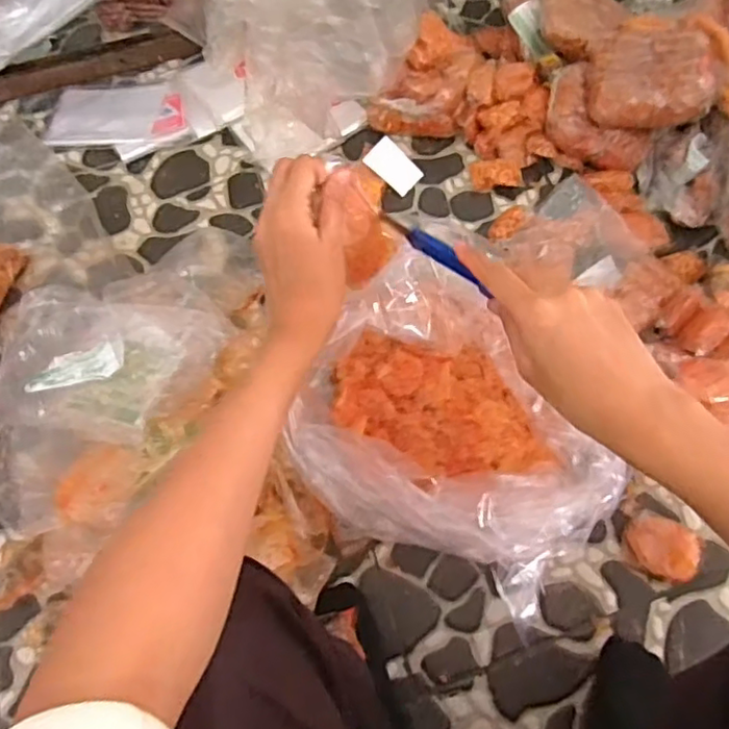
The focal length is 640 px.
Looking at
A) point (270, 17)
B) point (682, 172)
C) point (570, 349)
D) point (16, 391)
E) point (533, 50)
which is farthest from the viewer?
point (533, 50)

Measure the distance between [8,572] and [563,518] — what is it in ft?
1.87

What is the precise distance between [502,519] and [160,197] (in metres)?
0.65

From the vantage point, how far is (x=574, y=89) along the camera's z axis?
2.702ft

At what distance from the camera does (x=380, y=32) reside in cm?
74.0

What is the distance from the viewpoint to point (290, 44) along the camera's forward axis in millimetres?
742

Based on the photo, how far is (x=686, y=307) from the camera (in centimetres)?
75.1

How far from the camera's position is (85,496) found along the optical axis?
62.1 centimetres

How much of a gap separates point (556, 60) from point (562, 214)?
24.1 cm

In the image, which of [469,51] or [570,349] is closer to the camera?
[570,349]

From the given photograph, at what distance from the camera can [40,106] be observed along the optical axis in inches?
39.35

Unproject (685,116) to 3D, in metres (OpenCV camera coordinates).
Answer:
(0.416, -0.322, 0.781)

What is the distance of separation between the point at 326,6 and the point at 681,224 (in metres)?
0.54

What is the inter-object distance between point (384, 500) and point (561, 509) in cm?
16.2

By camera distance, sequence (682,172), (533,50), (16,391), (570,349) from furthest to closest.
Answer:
1. (533,50)
2. (682,172)
3. (16,391)
4. (570,349)

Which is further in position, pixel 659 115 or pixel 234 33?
pixel 234 33

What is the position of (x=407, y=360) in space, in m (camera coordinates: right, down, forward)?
(0.049, -0.008, 0.727)

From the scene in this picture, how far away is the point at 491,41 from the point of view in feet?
3.14

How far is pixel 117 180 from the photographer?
93.3 centimetres

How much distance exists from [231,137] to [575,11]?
21.12 inches

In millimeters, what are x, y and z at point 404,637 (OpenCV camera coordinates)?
(42, 270, 696)

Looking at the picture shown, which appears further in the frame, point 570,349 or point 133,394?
point 133,394

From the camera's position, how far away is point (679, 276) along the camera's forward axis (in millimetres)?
790
